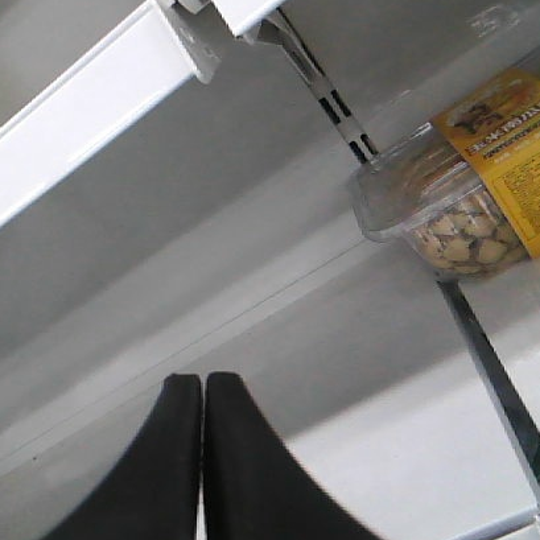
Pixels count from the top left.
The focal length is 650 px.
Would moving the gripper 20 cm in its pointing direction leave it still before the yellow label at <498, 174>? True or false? true
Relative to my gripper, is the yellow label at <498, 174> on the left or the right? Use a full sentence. In this image, the yellow label at <498, 174> sits on the gripper's right.
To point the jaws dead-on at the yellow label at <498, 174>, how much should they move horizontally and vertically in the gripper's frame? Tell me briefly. Move 19.8 cm right and 3.0 cm down.
